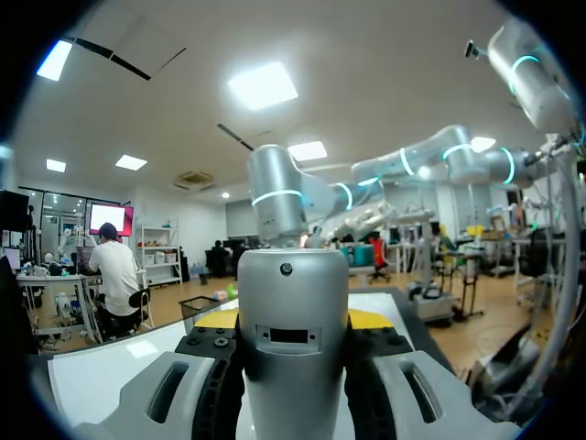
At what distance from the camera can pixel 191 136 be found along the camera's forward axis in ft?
7.805

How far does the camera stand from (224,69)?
1.325 m

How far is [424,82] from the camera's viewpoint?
139.2cm

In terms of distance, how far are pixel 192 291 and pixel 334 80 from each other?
14.526 ft

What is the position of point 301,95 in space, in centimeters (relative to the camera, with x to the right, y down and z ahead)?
(4.6, -154.1, 190.5)

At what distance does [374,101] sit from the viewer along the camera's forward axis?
193.4cm

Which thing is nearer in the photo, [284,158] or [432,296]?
[284,158]

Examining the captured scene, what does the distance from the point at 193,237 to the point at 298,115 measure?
4.526m

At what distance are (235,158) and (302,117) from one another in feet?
5.258

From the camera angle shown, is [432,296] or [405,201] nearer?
[432,296]

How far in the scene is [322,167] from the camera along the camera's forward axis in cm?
403.3

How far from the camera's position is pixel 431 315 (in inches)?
59.32

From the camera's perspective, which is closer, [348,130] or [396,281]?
[348,130]

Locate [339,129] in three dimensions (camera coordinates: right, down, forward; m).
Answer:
(0.635, -1.490, 2.664)

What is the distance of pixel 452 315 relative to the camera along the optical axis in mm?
1435

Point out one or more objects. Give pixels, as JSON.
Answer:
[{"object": "probe", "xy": [293, 339]}]

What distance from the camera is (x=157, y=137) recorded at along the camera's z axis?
214.7cm

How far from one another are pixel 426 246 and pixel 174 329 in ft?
7.653
